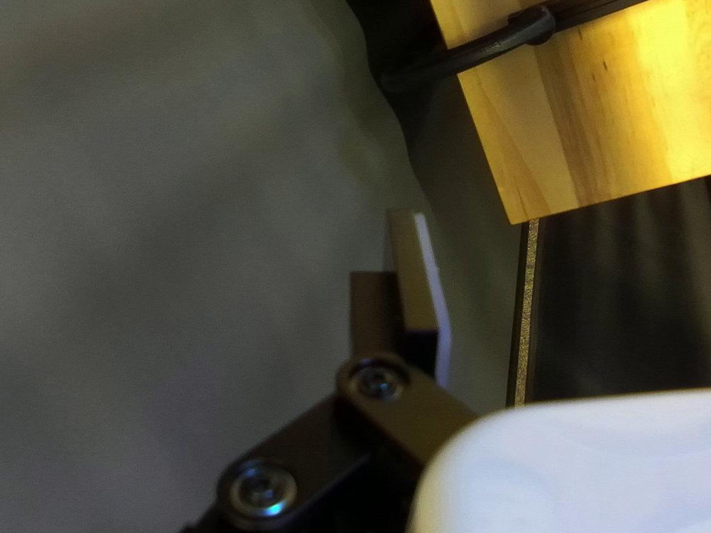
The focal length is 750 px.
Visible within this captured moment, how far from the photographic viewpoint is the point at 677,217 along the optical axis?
684mm

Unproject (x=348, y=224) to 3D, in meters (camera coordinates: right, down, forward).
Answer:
(-0.005, -0.030, 0.536)

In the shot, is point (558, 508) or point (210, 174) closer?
point (558, 508)

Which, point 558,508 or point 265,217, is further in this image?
point 265,217

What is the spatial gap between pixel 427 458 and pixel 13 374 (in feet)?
0.800

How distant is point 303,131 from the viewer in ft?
1.722

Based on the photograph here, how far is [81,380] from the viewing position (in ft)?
1.030

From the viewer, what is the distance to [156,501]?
0.327m

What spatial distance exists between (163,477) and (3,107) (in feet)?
0.586

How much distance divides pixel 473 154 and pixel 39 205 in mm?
425

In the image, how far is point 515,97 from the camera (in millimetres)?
572

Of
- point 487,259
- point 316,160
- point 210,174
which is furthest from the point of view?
point 487,259

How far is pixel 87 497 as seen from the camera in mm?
300

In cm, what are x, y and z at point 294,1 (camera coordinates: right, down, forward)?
(-4.7, -20.7, 57.4)

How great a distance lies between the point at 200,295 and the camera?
0.389 metres

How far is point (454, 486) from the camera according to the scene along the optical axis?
7.3 cm

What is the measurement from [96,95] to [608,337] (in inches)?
17.84

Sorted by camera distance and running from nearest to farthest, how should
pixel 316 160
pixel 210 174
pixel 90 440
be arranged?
pixel 90 440 < pixel 210 174 < pixel 316 160

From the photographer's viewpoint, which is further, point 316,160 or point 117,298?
point 316,160

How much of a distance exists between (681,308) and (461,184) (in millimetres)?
209

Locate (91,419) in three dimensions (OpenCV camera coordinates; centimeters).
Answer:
(-11.1, 6.4, 31.2)

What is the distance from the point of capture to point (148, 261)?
1.204ft

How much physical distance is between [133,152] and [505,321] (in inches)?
16.56
